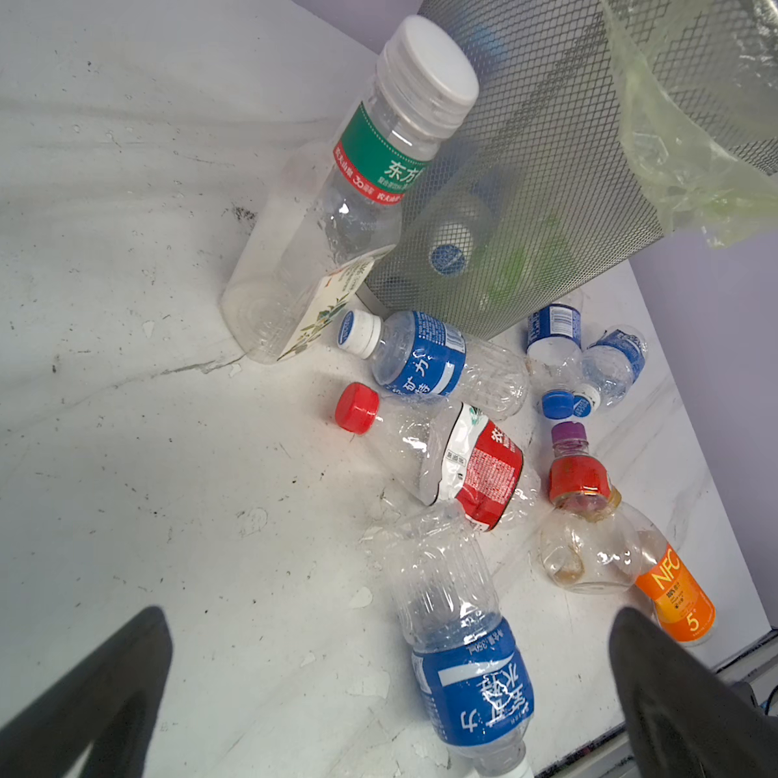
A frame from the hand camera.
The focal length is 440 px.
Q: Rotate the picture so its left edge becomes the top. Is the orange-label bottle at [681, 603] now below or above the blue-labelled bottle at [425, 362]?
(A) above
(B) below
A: B
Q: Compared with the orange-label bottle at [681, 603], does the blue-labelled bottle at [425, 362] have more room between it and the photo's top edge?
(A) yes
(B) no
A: B
